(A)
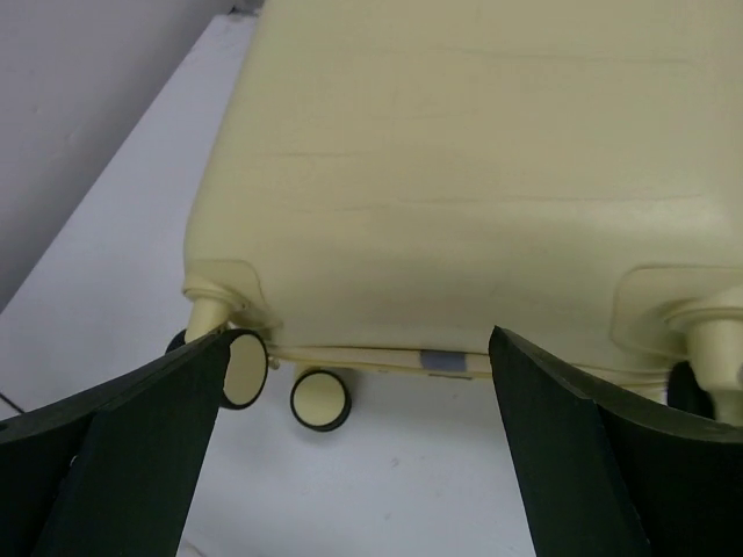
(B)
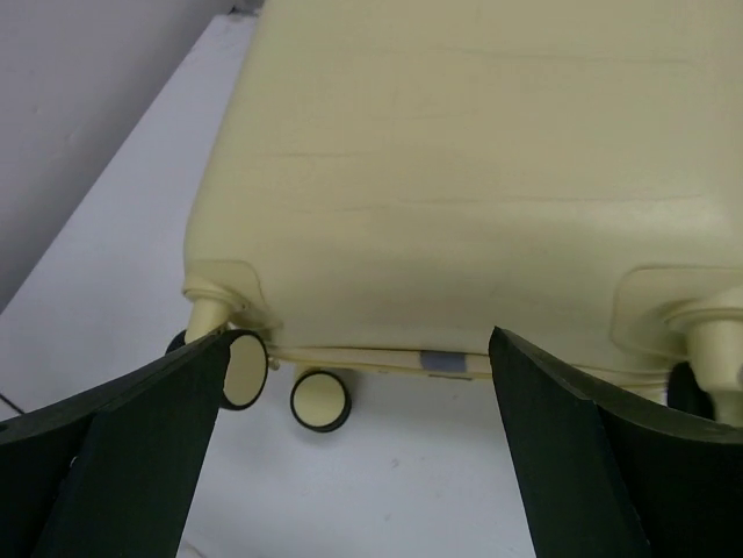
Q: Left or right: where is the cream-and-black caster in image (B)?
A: Left.
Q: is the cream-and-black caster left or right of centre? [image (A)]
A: Left.
